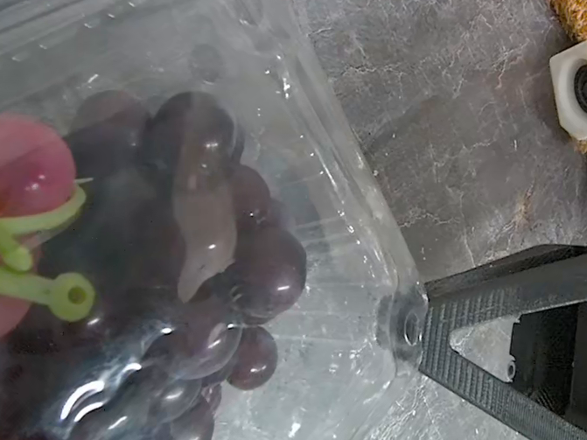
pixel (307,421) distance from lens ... 23 cm
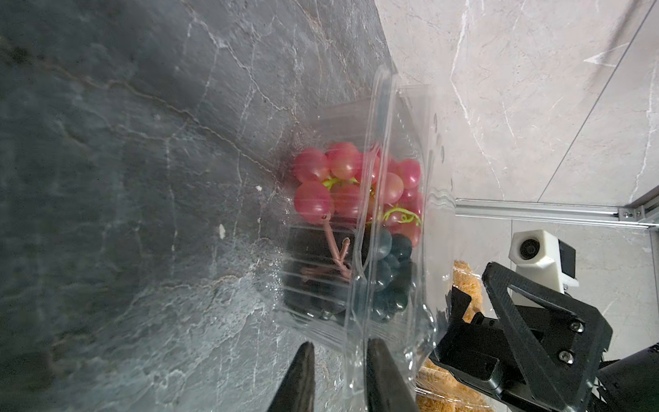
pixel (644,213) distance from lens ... 52 cm
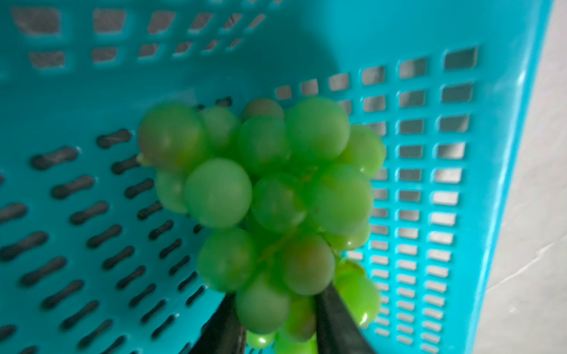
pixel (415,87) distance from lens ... 8 cm
